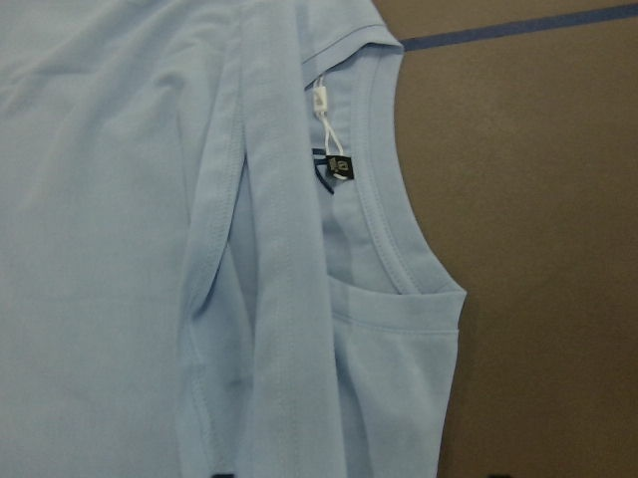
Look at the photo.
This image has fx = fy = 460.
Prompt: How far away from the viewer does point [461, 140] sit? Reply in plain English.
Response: Looking through the camera, point [461, 140] is about 0.253 m away.

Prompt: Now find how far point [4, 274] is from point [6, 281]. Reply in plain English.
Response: Measured in 3D, the distance from point [6, 281] to point [4, 274] is 0.005 m.

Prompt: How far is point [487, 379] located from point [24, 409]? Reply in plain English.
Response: distance from point [487, 379] to point [24, 409] is roughly 0.224 m

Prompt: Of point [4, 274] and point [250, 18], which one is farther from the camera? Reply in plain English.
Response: From the camera's viewpoint, the farther of point [250, 18] and point [4, 274] is point [250, 18].

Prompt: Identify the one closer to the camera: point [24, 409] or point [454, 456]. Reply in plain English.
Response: Of point [24, 409] and point [454, 456], the one in front from the camera's view is point [454, 456].

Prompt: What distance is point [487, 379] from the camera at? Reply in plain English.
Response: The camera sees point [487, 379] at a depth of 0.202 m.

